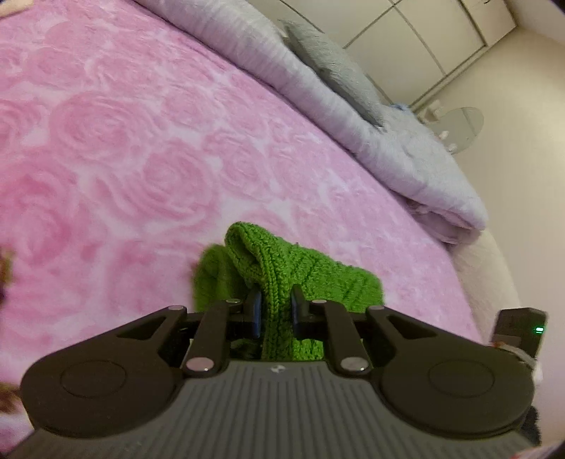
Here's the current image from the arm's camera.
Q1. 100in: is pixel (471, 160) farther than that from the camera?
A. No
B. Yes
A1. A

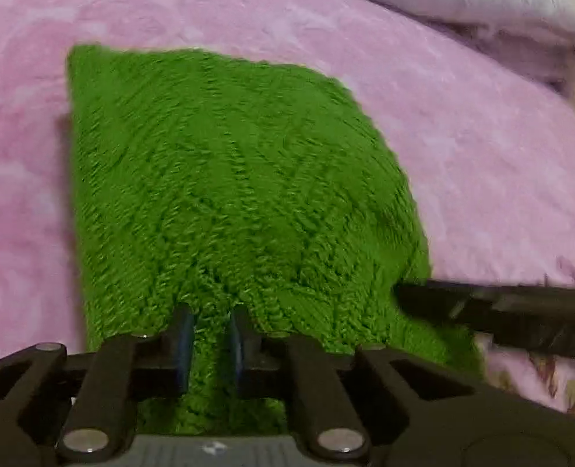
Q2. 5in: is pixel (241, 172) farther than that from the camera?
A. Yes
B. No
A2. A

